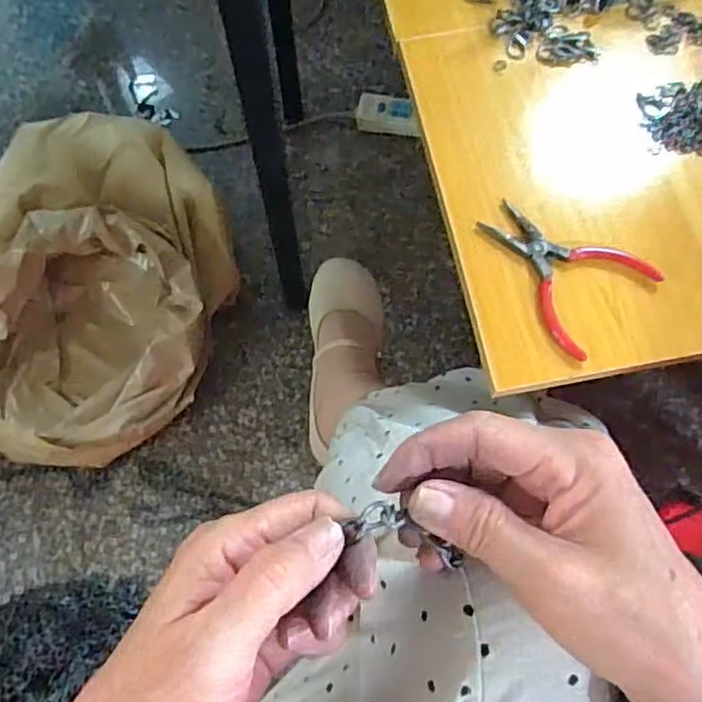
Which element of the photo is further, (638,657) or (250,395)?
(250,395)

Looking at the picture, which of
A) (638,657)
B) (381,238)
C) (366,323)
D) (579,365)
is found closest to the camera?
(638,657)

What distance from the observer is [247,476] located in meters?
0.906

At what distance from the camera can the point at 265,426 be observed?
930mm

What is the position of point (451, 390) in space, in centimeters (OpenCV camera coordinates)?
(8.2, 3.2, 53.8)

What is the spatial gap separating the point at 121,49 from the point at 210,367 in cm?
64.9

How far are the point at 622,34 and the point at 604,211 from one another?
0.166m

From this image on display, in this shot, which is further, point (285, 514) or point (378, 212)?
point (378, 212)

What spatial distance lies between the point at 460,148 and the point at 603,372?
0.194m

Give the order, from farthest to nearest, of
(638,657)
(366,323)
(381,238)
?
(381,238)
(366,323)
(638,657)

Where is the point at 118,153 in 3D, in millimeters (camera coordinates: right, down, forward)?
(-334, -283, 941)

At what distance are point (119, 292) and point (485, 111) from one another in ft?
2.189

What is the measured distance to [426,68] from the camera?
50.8cm

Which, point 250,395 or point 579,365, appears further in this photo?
point 250,395

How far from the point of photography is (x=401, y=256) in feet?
3.351

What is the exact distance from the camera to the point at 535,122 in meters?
0.497

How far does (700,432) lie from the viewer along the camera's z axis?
0.935 metres

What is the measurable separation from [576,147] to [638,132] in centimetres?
4.9

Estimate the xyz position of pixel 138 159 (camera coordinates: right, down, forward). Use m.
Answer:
(-0.304, -0.274, 0.937)

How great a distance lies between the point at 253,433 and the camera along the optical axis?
92.6 cm

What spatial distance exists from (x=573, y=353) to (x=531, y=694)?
0.222 m

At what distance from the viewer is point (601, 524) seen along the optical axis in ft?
0.721

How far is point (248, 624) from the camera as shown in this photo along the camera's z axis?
20.5 centimetres
